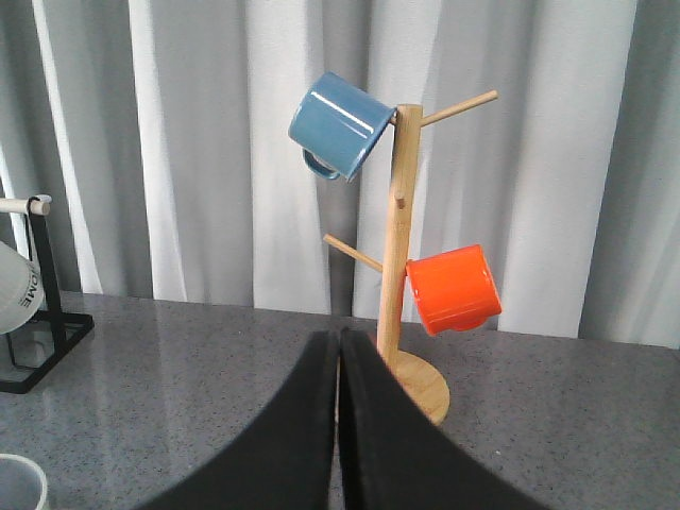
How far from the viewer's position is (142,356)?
585 mm

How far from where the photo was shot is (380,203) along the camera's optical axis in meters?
0.62

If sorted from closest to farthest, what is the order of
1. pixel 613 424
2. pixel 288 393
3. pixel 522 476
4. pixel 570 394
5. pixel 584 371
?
pixel 288 393, pixel 522 476, pixel 613 424, pixel 570 394, pixel 584 371

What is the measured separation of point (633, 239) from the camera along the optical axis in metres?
0.61

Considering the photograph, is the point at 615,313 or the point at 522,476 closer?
the point at 522,476

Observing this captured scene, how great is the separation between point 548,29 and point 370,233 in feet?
0.95

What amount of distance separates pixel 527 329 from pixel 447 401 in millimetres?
193

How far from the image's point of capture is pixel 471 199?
0.62m

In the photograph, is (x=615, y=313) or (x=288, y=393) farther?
(x=615, y=313)

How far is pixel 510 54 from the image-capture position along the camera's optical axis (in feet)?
1.83

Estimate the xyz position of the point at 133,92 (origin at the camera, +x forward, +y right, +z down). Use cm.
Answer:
(62.8, -24.2, -17.8)

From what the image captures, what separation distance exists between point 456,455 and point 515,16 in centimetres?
56.4

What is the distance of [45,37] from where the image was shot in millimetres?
571

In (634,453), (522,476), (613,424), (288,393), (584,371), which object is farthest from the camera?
(584,371)

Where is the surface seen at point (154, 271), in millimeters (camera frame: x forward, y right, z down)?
(696, -241, 38)

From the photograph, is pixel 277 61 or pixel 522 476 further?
pixel 277 61

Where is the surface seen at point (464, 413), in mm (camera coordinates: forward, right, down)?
(517, 126, 168)

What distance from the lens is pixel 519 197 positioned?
599 millimetres

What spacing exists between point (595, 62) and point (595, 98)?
0.114 feet

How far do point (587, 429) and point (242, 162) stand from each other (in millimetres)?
477

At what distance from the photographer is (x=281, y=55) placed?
56.9 cm

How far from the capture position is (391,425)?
0.08 m

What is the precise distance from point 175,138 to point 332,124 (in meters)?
0.26
